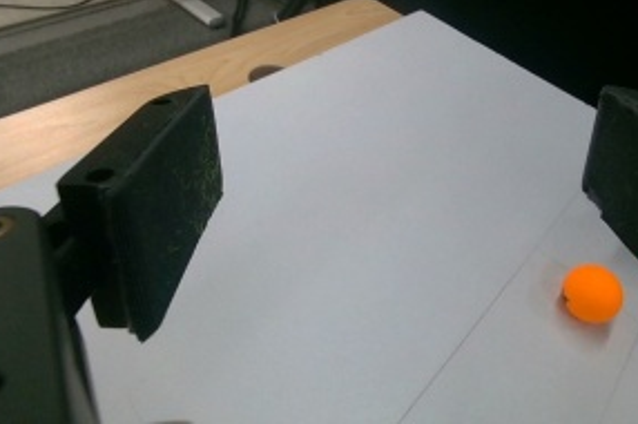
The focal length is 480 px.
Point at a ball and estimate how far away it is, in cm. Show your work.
Position in the image: (594, 293)
Edges: (561, 295), (623, 295)
Apparent span = 623 - 561 = 62 px
True span: about 4.0 cm
Distance = focal length * true span / apparent span = 480 * 4.0 / 62 = 31.0 cm
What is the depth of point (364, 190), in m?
0.401
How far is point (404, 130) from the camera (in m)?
0.470
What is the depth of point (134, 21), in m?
1.735
